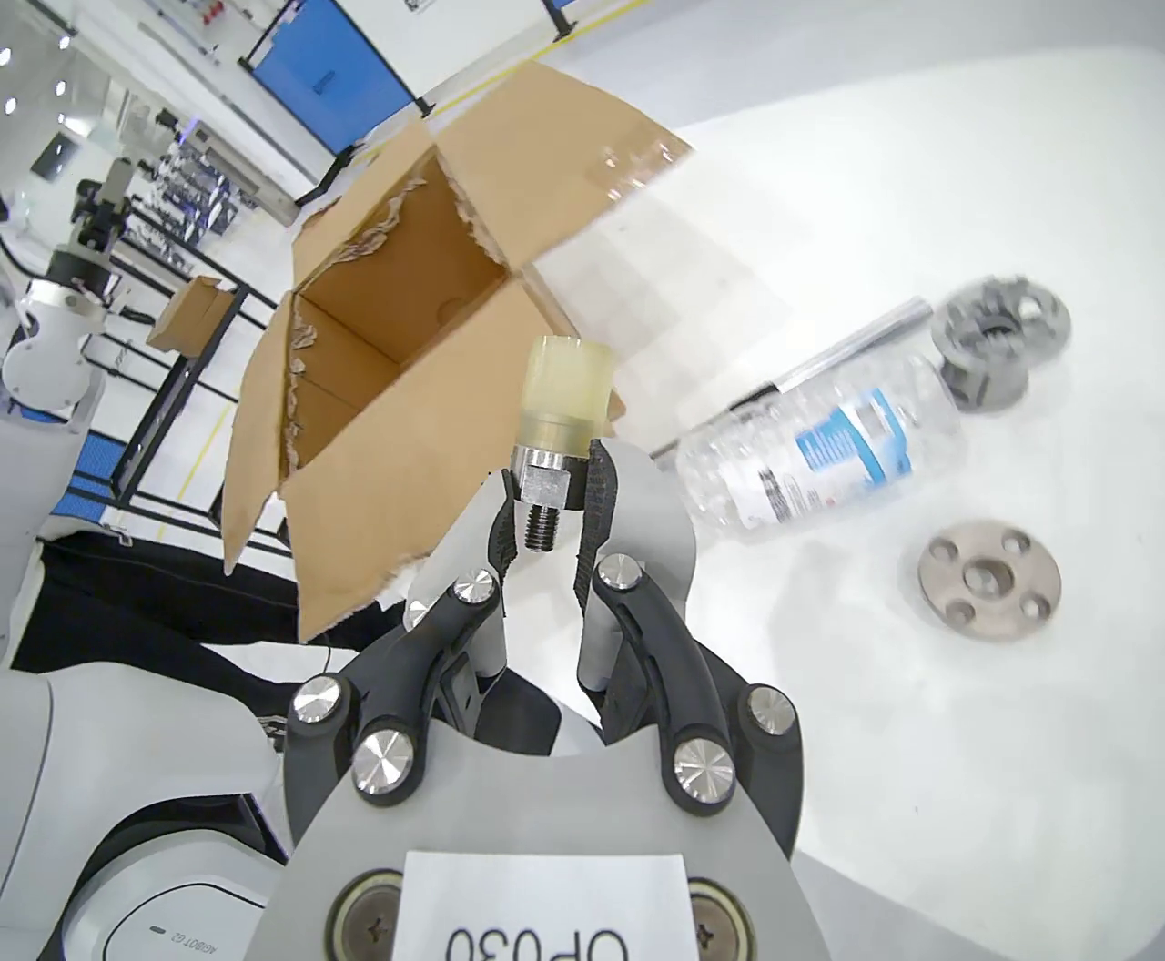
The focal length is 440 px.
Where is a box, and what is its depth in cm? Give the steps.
Position in the image: (192, 315)
Opposite edges: (170, 350), (215, 279)
Size in the image = √((215 - 170)² + (350 - 279)²) = 84 px
Real size ≈ 25.4 cm
Distance from the camera = focal length × real size / size in the image = 440 × 25.4 / 84 = 133.0 cm
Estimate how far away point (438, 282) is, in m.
0.532
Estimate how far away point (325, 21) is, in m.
2.778
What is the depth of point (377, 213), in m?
0.453
